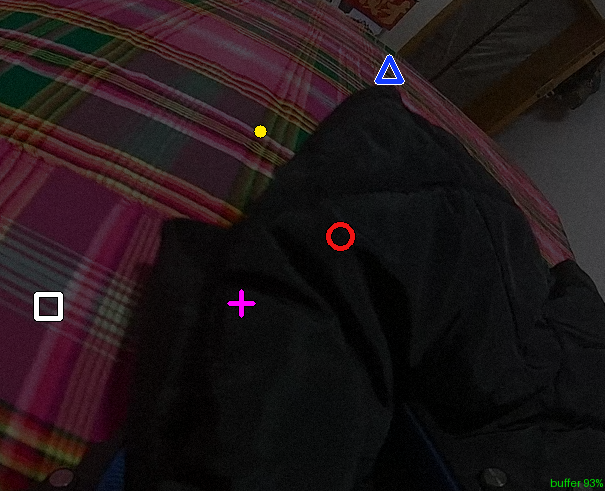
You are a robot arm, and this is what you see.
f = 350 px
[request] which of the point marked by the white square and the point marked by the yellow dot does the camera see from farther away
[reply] point marked by the yellow dot
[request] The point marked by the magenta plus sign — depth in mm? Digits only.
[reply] 90
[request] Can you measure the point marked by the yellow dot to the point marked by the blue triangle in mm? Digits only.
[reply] 592
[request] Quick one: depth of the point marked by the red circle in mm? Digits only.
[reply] 99
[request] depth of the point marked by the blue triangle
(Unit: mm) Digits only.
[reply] 677
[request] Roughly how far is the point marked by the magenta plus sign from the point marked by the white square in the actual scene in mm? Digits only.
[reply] 75
